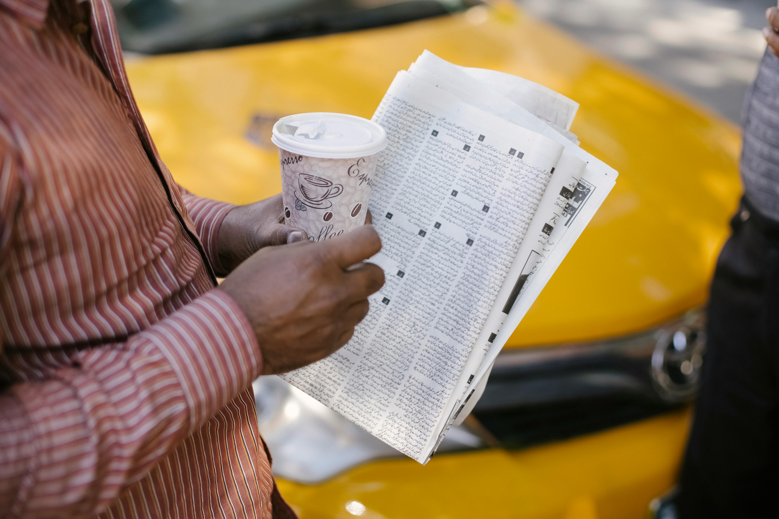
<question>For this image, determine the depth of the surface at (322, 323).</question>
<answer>roughly 0.612 m</answer>
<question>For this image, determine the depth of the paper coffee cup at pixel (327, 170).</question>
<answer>roughly 0.647 m</answer>
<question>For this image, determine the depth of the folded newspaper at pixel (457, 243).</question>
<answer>roughly 0.698 m</answer>
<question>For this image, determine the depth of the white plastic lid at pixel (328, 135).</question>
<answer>roughly 0.658 m</answer>
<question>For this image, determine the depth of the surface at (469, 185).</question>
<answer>roughly 0.692 m</answer>
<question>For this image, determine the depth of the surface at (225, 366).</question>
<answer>roughly 0.573 m</answer>
